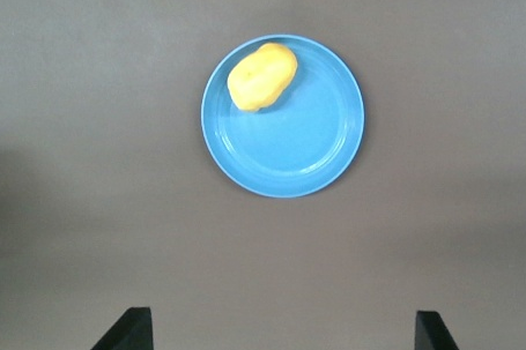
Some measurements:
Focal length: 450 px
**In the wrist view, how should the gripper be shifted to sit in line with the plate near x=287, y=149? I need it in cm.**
Left 2.3 cm / up 2.1 cm.

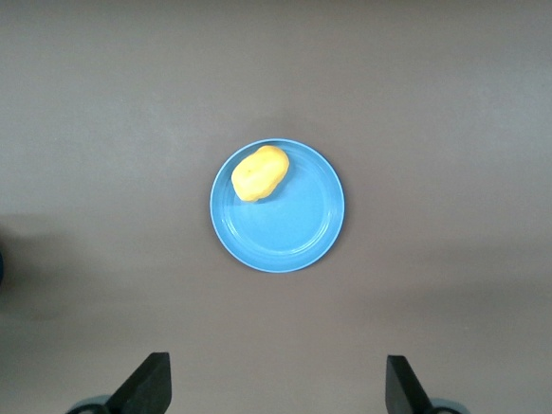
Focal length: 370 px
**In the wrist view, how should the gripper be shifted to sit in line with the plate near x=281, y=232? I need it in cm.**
Left 2.3 cm / up 0.7 cm.

